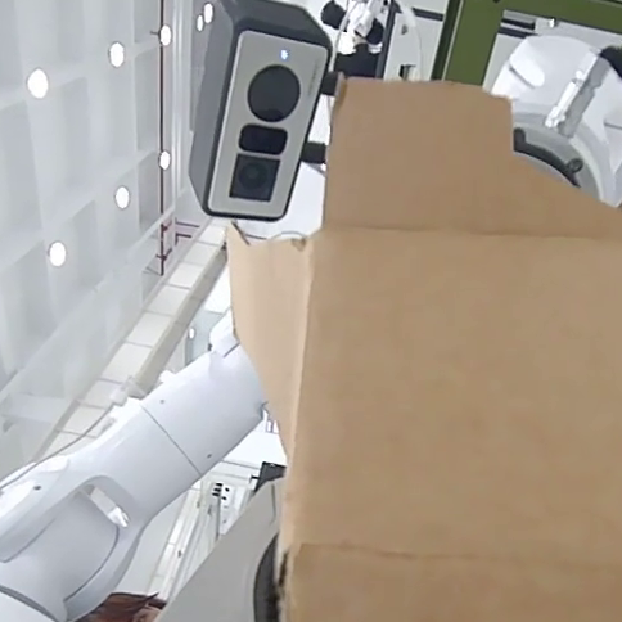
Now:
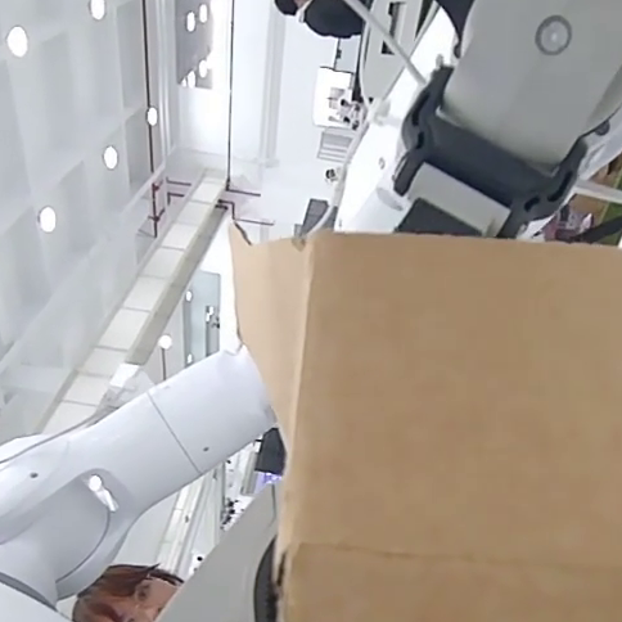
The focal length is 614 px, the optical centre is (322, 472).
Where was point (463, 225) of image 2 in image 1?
hidden
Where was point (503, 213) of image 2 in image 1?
hidden
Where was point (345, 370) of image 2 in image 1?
moved
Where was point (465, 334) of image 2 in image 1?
moved
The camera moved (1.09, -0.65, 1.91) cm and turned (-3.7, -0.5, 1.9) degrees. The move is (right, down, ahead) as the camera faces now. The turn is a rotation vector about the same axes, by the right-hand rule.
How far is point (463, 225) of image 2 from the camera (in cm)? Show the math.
In image 1: hidden, so can't triangulate
Depth: about 16.1 cm
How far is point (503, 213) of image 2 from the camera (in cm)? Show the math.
In image 1: hidden, so can't triangulate
Depth: about 16.4 cm
